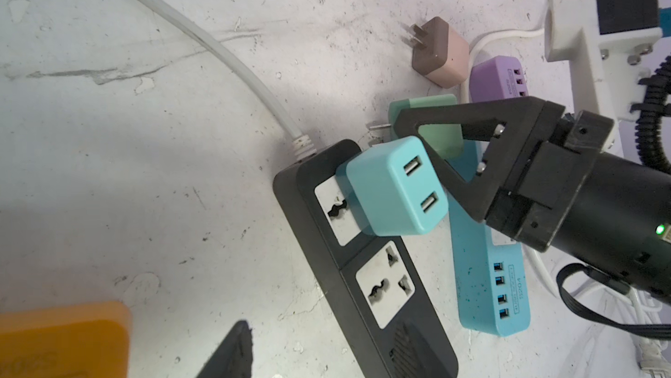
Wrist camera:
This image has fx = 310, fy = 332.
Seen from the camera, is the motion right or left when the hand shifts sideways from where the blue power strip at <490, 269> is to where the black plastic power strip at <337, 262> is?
left

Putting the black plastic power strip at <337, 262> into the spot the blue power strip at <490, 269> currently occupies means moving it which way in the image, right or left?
right

